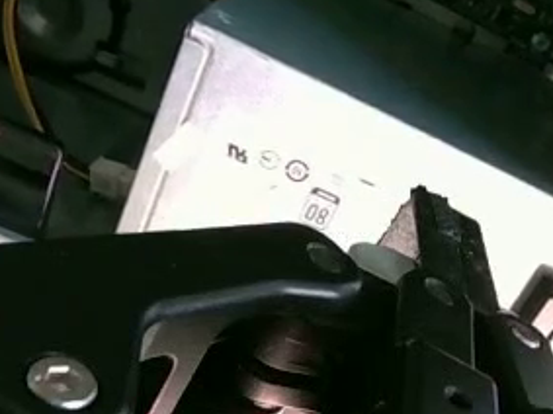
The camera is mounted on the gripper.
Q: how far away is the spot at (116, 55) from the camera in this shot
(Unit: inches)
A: 14.8 inches
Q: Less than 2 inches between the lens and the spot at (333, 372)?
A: No
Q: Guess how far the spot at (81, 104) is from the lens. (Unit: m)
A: 0.379 meters
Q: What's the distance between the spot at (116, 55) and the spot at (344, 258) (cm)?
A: 28.0 centimeters
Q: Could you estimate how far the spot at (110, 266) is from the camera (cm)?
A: 9.8 centimeters
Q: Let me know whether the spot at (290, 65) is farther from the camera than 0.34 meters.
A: No
